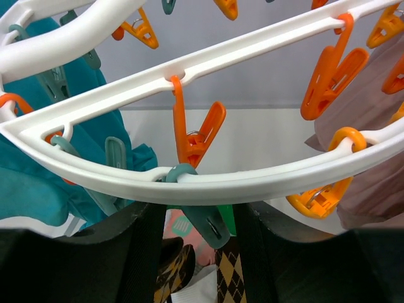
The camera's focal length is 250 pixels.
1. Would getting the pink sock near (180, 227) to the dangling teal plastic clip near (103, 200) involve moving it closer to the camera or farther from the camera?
closer
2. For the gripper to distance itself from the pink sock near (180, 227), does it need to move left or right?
right
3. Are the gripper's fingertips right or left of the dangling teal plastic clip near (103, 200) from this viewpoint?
right
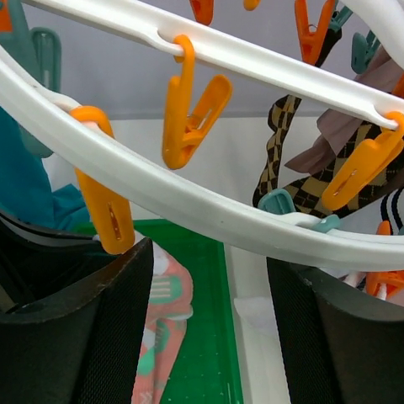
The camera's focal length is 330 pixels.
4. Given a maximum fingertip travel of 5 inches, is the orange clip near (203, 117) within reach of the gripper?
yep
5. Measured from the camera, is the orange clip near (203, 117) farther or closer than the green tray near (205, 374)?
closer
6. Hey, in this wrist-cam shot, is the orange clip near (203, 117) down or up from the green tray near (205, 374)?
up
